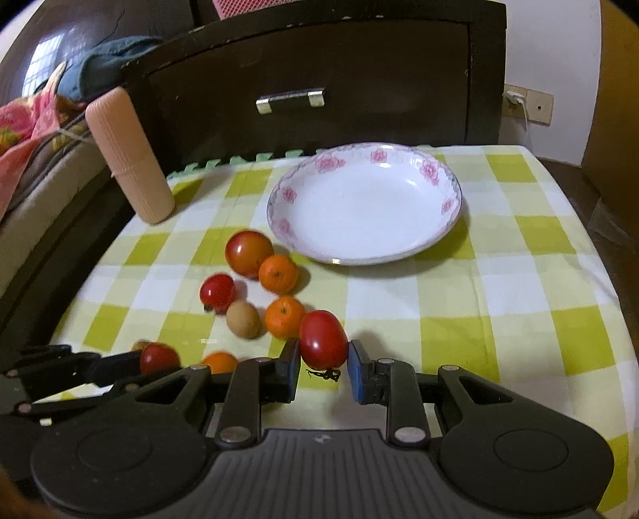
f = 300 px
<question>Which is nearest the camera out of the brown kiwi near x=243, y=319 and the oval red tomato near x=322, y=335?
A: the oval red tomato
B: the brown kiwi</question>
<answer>A</answer>
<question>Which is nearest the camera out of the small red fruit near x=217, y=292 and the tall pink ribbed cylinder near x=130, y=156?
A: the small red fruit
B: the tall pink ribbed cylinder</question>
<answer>A</answer>
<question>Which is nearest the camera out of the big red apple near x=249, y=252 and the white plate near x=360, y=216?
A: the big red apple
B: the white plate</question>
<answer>A</answer>
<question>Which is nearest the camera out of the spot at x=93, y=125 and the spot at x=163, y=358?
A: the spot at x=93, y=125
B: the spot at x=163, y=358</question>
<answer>B</answer>
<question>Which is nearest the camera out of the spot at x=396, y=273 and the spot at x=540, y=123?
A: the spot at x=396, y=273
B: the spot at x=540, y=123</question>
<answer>A</answer>
